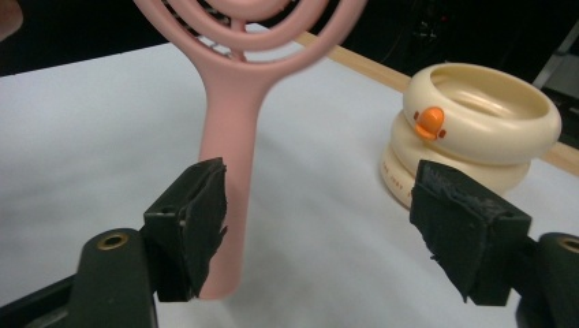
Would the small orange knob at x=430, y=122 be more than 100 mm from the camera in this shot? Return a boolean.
True

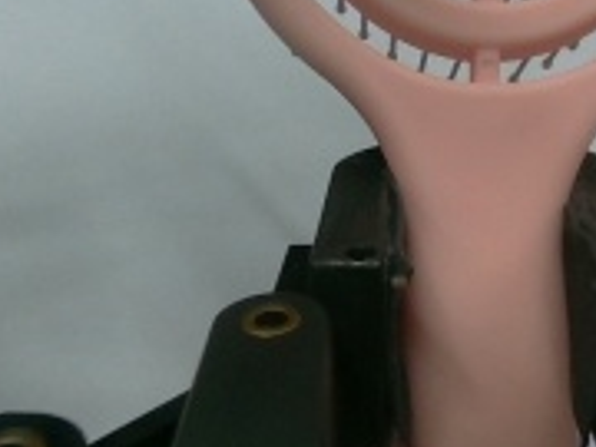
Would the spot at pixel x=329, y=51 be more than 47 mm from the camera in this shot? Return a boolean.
True

